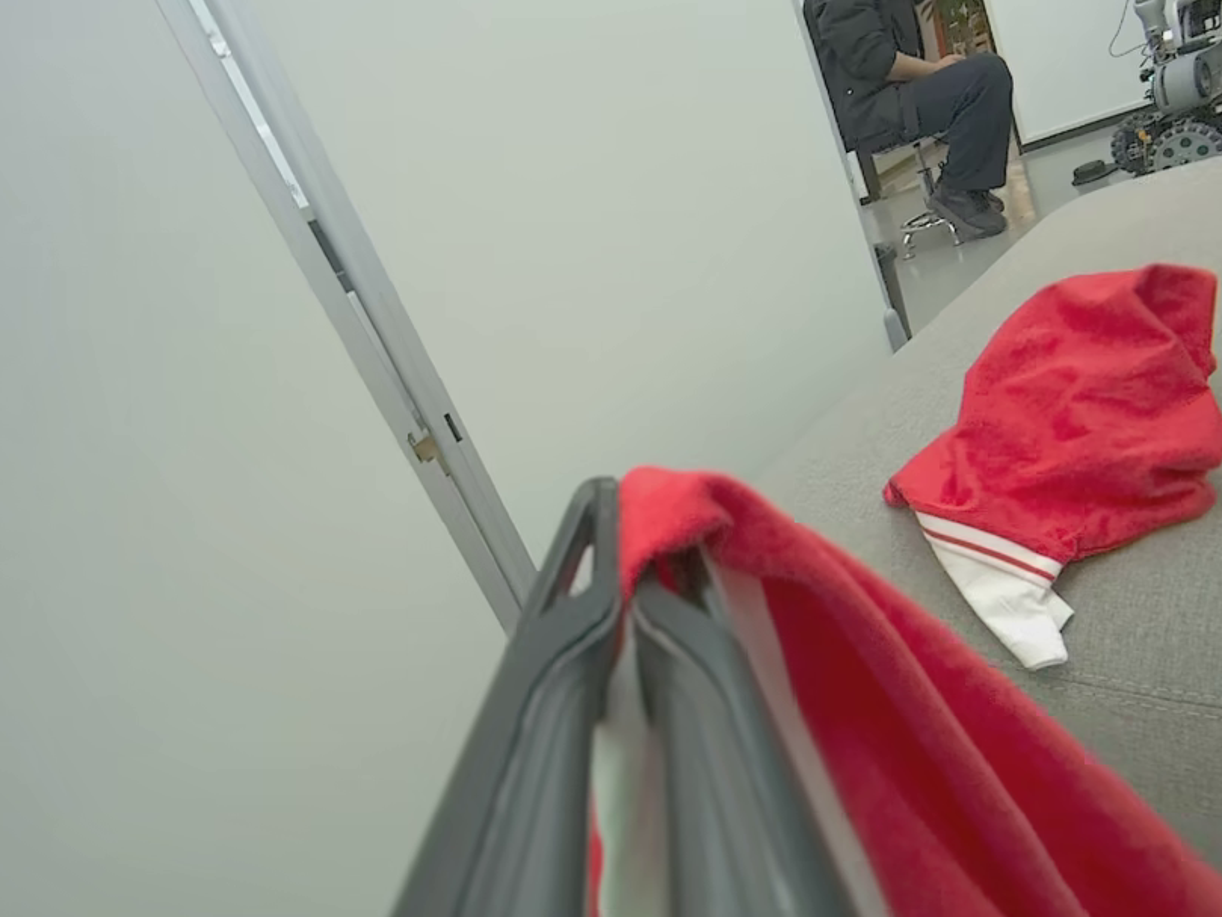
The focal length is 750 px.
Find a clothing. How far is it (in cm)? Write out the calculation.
Pixel: (1067, 466)
Opposite edges: (952, 577), (1215, 301)
Apparent size = sqrt((1215 - 952)**2 + (577 - 301)**2) = 381 px
Actual size ~ 22.7 cm
Depth = focal length * actual size / apparent size = 750 * 22.7 / 381 = 44.7 cm
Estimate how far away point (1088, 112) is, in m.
3.281
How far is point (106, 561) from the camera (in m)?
0.625
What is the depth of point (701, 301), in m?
1.125
